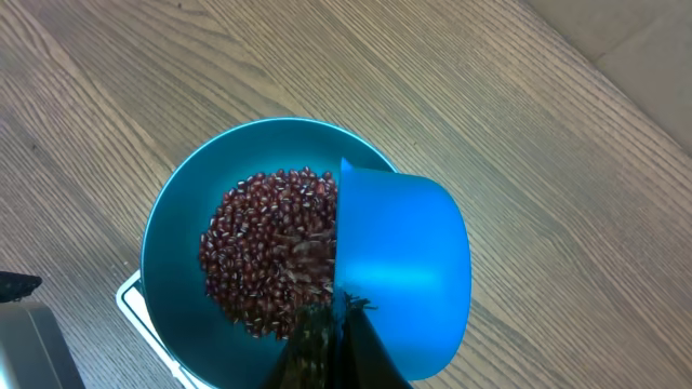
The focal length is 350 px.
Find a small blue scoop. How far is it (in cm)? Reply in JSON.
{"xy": [402, 241], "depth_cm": 10.3}
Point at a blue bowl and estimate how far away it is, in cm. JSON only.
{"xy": [229, 358], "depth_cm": 22.3}
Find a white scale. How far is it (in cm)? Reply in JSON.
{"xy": [128, 296], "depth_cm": 27.8}
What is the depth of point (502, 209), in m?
0.33
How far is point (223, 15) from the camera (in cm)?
33.9
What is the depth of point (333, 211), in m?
0.26
